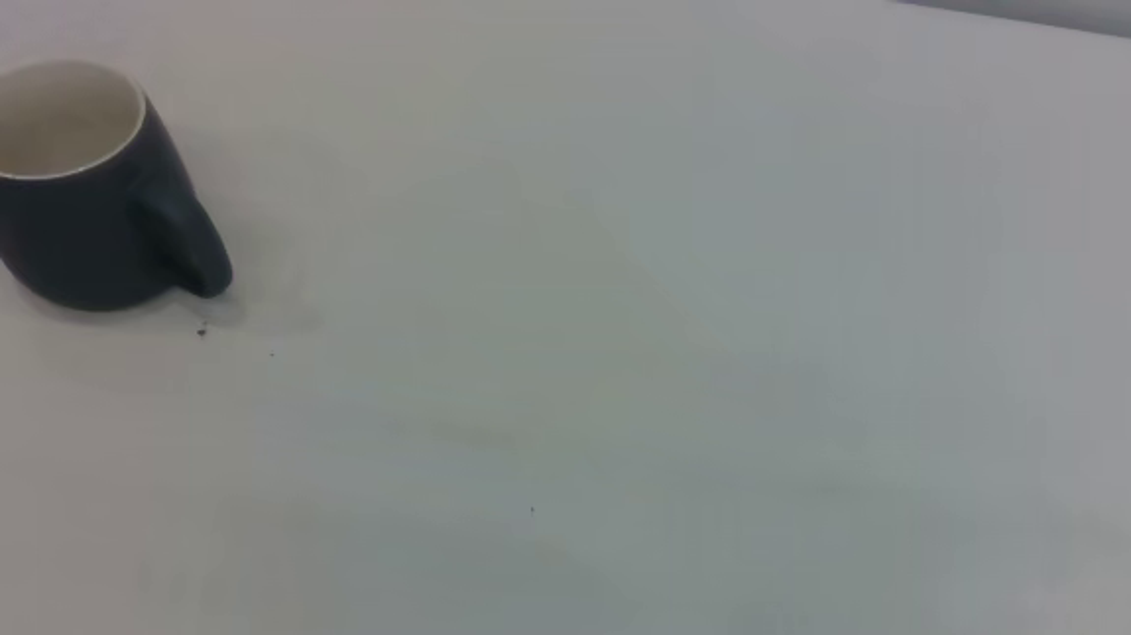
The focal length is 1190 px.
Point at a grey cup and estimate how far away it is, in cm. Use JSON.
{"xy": [89, 187], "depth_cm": 51.4}
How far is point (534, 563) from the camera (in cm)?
52.4
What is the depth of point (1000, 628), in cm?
52.0
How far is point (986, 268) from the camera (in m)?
0.628
